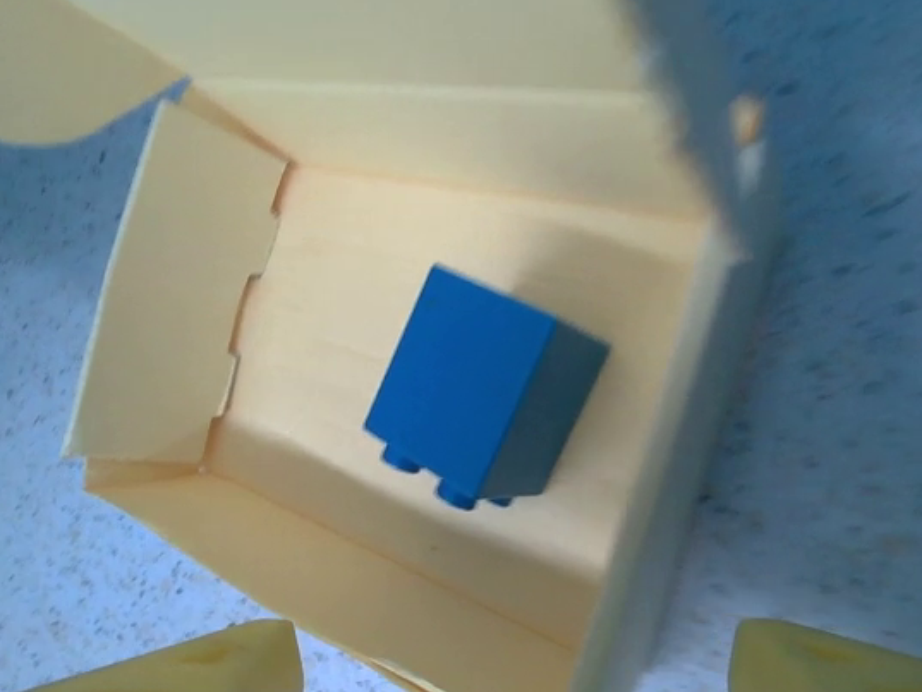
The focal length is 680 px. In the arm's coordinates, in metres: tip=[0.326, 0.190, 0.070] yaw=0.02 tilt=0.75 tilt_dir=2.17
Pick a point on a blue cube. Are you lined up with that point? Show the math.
Blue cube: at (488, 383)
Where the gripper would land if lowered straight down: (562, 631)
Offset right in the image ≈ -0.017 m
Offset up in the image ≈ 0.043 m
Image right, in the arm's axes = (cos(yaw), sin(yaw)) = (cos(0.02), sin(0.02)) = (1.000, 0.020)
Image up, in the arm's axes = (-sin(yaw), cos(yaw)) = (-0.020, 1.000)
Move = offset right × image right + offset up × image up = -0.017 × (1.000, 0.020) + 0.043 × (-0.020, 1.000) = (-0.018, 0.043) m
Goal = tip + move = (0.326, 0.190) + (-0.018, 0.043) = (0.308, 0.233) m
Distance to move = √((-0.018)² + 0.043²) = 0.047 m
Lined up (within 0.02 m)? 0.047 ≥ 0.02, so no
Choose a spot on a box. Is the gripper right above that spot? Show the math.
Box: at (366, 134)
Where the gripper would land if lowered straight down: (562, 631)
Offset right in the image ≈ -0.055 m
Offset up in the image ≈ 0.109 m
Image right, in the arm's axes = (cos(yaw), sin(yaw)) = (cos(0.02), sin(0.02)) = (1.000, 0.020)
Image up, in the arm's axes = (-sin(yaw), cos(yaw)) = (-0.020, 1.000)
Move = offset right × image right + offset up × image up = -0.055 × (1.000, 0.020) + 0.109 × (-0.020, 1.000) = (-0.057, 0.108) m
Goal = tip + move = (0.326, 0.190) + (-0.057, 0.108) = (0.269, 0.298) m
Distance to move = √((-0.057)² + 0.108²) = 0.122 m
Lined up (within 0.02 m)? 0.122 ≥ 0.02, so no
